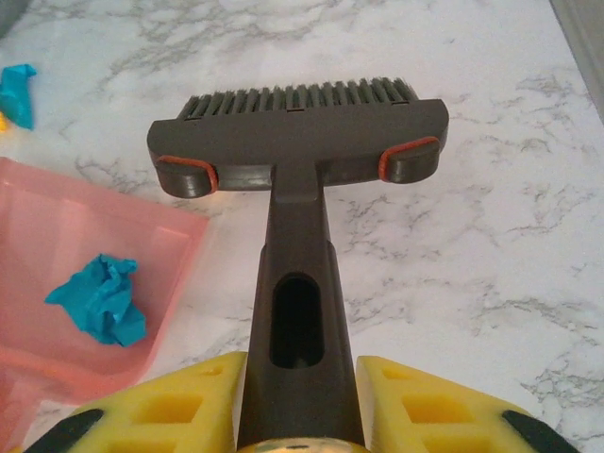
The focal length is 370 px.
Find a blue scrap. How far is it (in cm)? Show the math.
Position in the image: (95, 296)
Opposite edges: (82, 270), (137, 341)
Span in pixels = sqrt((137 - 82)^2 + (341 - 270)^2) = 90 px
Actual span ≈ 5.9 cm
Distance from the camera = focal length * actual span / span in pixels = 370 * 5.9 / 90 = 24.3 cm
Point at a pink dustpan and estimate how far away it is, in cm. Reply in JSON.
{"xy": [59, 221], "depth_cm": 25.6}
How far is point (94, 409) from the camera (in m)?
0.064
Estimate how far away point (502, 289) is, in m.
0.271
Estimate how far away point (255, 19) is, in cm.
30.0
